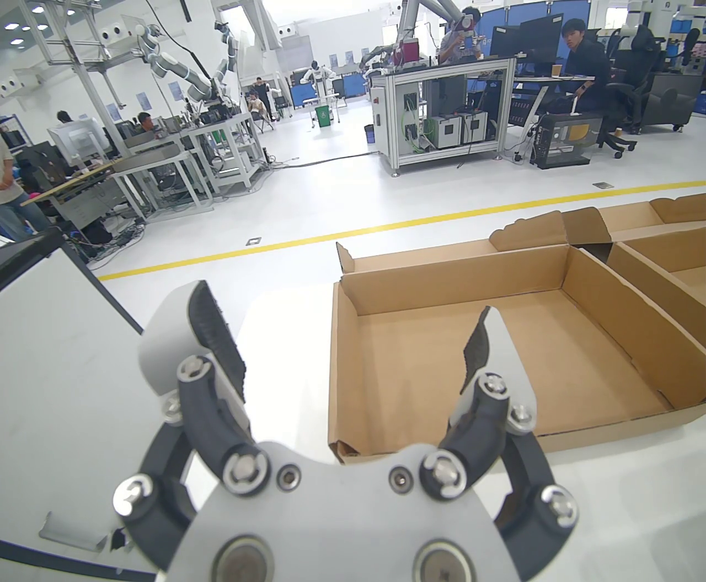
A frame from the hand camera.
Quick one: how much further out is the spot at pixel [311, 117] than the spot at pixel [199, 124]? 275 cm.
Pick the farther one: the spot at pixel [327, 162] or the spot at pixel [376, 378]. The spot at pixel [327, 162], by depth.
Please report the distance between the lens and the spot at pixel [381, 227]. I'd estimate 215 cm.
distance camera the spot at pixel [140, 90] About 398 cm from the camera.
Tell me the distance between the spot at pixel [381, 227] and the spot at pixel [140, 90]. roughly 494 cm
What is the distance between the camera and the spot at pixel [432, 52]? Roughly 317 cm.
